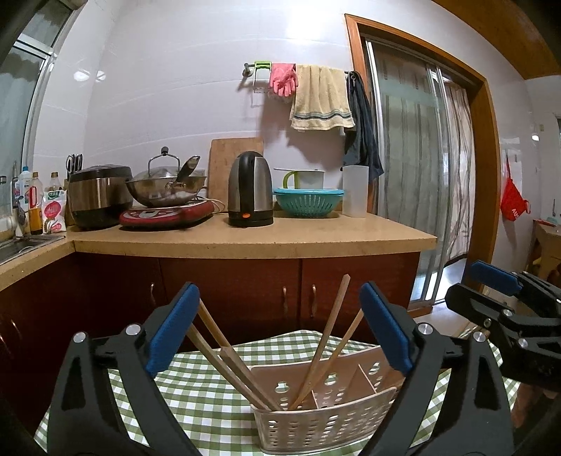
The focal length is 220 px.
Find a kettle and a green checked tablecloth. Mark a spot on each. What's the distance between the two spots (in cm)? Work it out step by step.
Kettle: pixel (250, 189), depth ≈ 61.9 cm
Green checked tablecloth: pixel (196, 393), depth ≈ 25.8 cm
Offset in the image plane ≈ 38.4 cm
Depth offset = 61.9 − 25.8 = 36.1 cm
Straight-line distance = √(offset in the image plane² + depth offset²) = √(38.4² + 36.1²) = 52.7 cm
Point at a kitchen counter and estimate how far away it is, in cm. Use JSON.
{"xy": [245, 238], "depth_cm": 52.8}
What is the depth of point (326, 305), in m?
0.55
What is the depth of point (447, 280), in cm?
158.6
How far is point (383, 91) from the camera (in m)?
1.21
